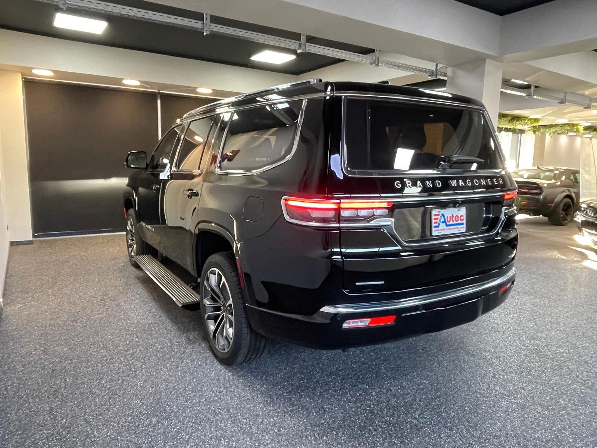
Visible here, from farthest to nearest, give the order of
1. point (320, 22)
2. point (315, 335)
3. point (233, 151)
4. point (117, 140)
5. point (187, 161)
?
point (117, 140), point (320, 22), point (187, 161), point (233, 151), point (315, 335)

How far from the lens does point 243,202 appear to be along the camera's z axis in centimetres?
234

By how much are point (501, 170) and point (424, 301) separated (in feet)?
3.38

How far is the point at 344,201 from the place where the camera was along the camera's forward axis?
6.13 ft

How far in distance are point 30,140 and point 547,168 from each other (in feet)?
34.9

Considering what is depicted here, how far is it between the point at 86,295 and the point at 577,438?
4.07m

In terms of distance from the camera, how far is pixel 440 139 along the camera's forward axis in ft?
7.40

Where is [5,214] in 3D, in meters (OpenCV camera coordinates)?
(-4.30, -0.14, 6.00)

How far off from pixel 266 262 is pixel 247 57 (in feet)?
19.0

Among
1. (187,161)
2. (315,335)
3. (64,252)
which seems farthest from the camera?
(64,252)

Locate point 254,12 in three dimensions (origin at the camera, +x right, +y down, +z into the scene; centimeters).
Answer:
(-42, -201, 388)

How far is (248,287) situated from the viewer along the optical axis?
230 centimetres

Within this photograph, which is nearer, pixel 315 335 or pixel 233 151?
pixel 315 335

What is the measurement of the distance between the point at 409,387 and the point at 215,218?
5.28 ft

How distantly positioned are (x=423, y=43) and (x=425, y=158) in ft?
11.0

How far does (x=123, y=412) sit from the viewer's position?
2199 mm

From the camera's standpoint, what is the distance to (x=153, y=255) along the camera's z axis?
475 cm

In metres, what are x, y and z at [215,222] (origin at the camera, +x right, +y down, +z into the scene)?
(-0.54, -0.01, 2.64)

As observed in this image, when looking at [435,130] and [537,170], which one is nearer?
[435,130]

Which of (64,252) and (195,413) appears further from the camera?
(64,252)

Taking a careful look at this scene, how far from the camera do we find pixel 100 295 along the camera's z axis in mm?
4086

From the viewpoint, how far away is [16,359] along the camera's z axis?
2.76m

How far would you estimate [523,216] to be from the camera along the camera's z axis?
11.0 meters
